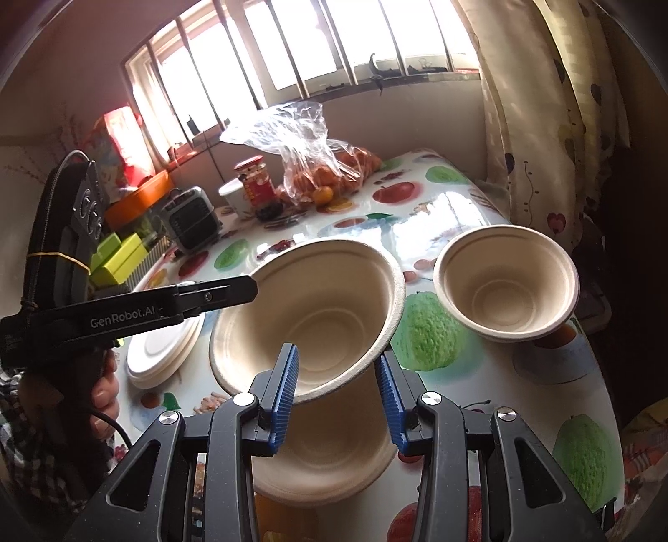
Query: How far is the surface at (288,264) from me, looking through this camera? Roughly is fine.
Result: approx. 20 centimeters
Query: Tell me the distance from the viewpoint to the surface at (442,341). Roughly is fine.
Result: approx. 21 centimeters
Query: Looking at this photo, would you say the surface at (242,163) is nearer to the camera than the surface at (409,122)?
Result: yes
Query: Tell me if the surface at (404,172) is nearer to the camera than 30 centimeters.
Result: no
